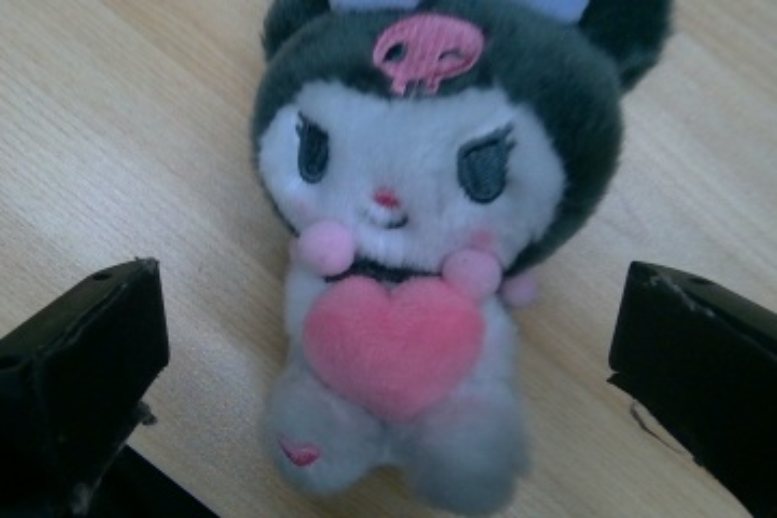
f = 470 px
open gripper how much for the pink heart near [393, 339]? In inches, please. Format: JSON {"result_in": 1.1}
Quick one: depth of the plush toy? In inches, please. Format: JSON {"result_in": 3.0}
